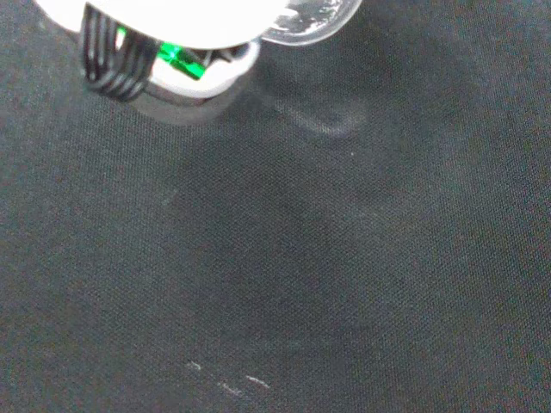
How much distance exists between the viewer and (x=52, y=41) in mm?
147

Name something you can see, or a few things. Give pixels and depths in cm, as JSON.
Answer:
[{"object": "weighing funnel", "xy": [306, 19], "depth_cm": 15.7}]

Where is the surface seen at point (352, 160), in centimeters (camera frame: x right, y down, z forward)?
(2.1, -1.3, 14.6)

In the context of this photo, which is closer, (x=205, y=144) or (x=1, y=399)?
(x=1, y=399)

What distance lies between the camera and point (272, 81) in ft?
0.497

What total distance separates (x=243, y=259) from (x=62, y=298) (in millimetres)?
44

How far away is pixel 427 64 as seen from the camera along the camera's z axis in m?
0.160

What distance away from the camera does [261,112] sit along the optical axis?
0.148 metres

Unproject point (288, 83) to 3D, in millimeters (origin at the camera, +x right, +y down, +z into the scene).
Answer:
(3, -36, 152)

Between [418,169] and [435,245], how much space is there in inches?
0.88

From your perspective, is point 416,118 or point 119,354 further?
point 416,118

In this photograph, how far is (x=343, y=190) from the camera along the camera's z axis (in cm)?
14.3

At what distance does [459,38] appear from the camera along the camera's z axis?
6.49 inches

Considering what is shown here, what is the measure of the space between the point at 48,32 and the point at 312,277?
0.327 ft

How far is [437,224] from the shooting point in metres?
0.143

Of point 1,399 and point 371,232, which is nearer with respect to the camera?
point 1,399

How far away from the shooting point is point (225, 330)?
0.127 metres

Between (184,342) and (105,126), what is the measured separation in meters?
0.061
